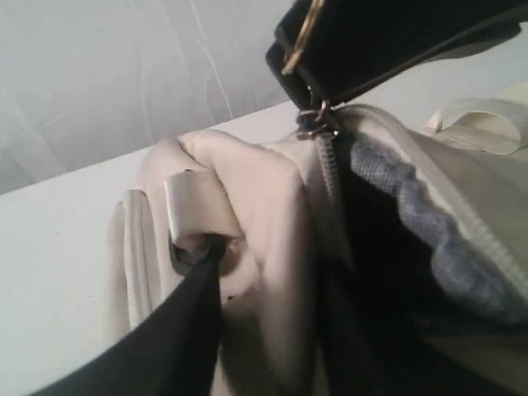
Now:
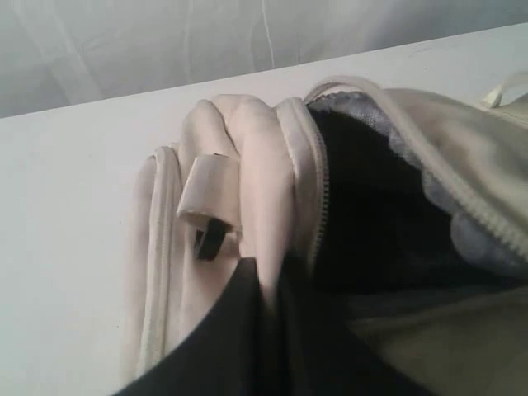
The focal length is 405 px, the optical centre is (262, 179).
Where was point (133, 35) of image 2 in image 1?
[90, 107]
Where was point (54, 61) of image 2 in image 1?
[13, 143]
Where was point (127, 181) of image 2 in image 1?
[97, 254]
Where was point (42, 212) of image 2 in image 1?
[13, 300]
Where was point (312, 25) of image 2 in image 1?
[262, 75]
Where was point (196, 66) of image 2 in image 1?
[157, 127]
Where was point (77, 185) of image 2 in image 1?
[47, 266]
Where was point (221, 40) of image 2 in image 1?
[177, 100]
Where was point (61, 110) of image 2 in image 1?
[25, 190]
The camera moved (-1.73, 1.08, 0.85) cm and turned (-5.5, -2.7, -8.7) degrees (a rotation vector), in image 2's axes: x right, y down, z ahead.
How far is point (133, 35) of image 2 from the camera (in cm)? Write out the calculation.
Match in image 1: (90, 107)
Lens distortion: small
With the camera's turn undone = (90, 107) rotated by (5.5, 2.7, 8.7) degrees = (124, 44)
Disparity in x = 124 - 133 = -9 px, too small to triangulate
Depth ≈ 66.5 cm
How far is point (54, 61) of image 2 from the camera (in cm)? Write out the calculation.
Match in image 1: (13, 143)
Lens distortion: small
With the camera's turn undone = (13, 143) rotated by (5.5, 2.7, 8.7) degrees = (46, 69)
Disparity in x = 46 - 54 = -8 px, too small to triangulate
Depth ≈ 68.1 cm
